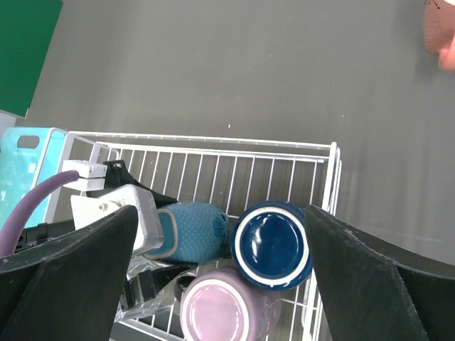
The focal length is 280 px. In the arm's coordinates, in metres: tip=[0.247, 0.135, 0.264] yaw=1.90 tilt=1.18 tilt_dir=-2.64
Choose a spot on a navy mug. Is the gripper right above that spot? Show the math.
Navy mug: pixel (271, 246)
Spot straight below the gripper: (274, 226)
Gap right in the image: about -0.004 m
Gap up in the image: about -0.017 m
Image right, in the arm's axes = (cos(yaw), sin(yaw)) = (cos(1.90), sin(1.90)) = (-0.323, 0.946)
Image up, in the arm's axes = (-sin(yaw), cos(yaw)) = (-0.946, -0.323)
Move = gap right * image right + gap up * image up = -0.004 * (-0.323, 0.946) + (-0.017) * (-0.946, -0.323) = (0.017, 0.002) m
New position = tip + move = (0.247, 0.135) + (0.017, 0.002) = (0.264, 0.137) m
Distance to move = sqrt(0.017^2 + 0.002^2) = 0.017 m
Lined up (within 0.02 m)? 0.017 < 0.02, so yes
